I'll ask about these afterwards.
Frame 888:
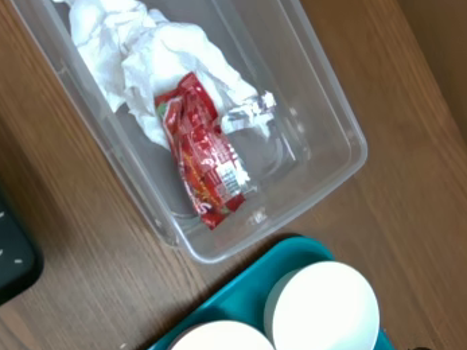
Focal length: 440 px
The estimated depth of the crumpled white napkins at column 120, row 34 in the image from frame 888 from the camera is 37.3 centimeters.
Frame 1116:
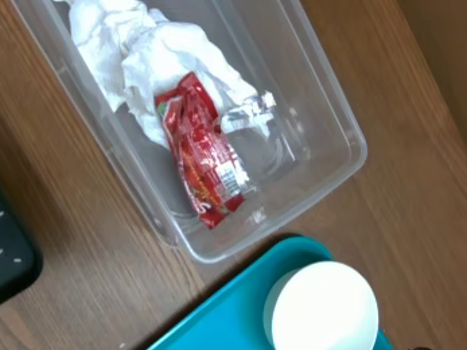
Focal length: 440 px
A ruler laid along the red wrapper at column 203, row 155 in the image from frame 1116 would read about 12.6 centimeters.
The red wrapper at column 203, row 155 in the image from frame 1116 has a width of 5.2 centimeters.
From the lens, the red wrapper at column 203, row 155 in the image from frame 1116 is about 40.4 centimeters away.
